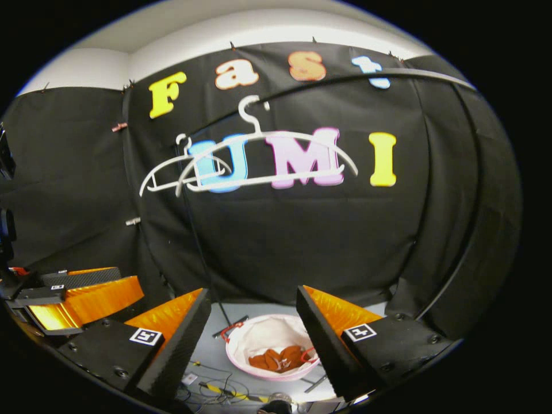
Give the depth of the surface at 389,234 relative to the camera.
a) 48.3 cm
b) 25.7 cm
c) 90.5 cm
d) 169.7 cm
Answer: c
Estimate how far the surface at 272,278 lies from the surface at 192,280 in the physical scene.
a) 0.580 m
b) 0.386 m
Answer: a
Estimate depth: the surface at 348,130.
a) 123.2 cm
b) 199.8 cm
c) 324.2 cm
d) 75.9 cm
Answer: d
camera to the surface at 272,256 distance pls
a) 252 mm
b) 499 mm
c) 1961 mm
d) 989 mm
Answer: d
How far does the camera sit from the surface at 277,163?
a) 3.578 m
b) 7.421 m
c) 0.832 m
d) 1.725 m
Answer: c
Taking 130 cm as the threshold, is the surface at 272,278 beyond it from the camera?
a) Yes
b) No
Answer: b
